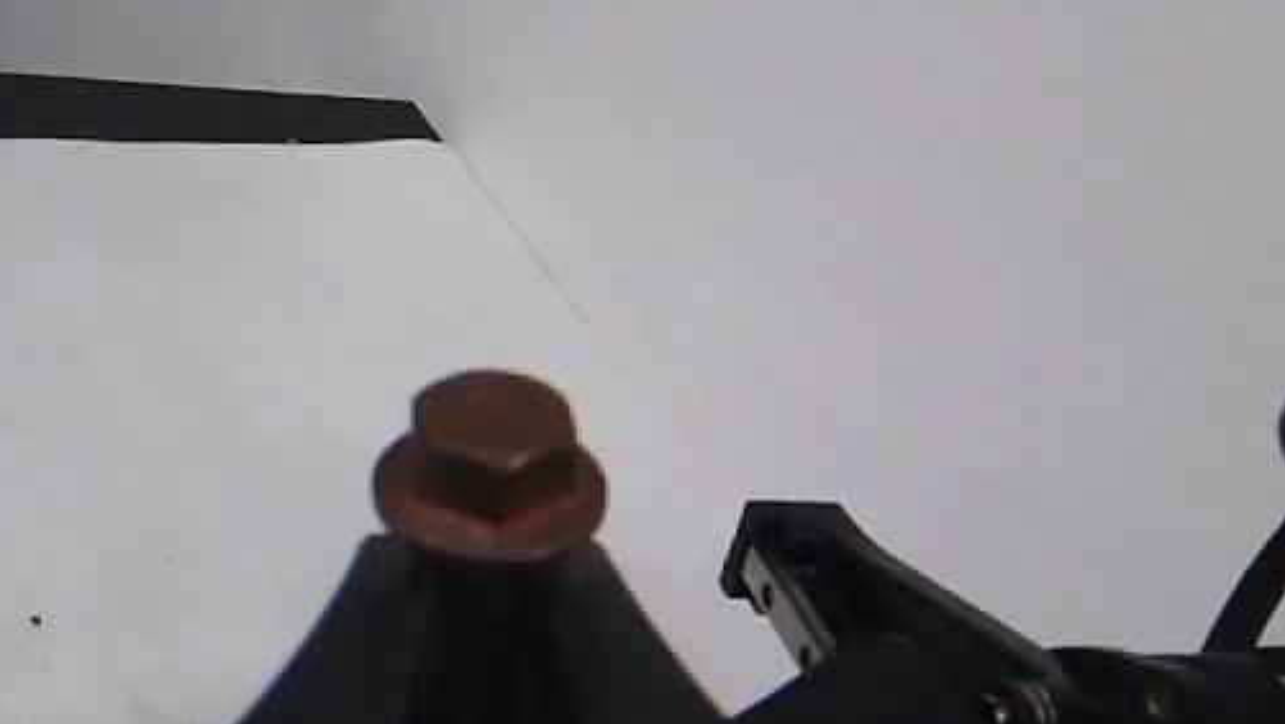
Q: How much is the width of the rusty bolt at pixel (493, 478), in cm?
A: 1.9cm
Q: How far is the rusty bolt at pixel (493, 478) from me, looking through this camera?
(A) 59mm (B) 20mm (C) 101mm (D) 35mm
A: (C) 101mm
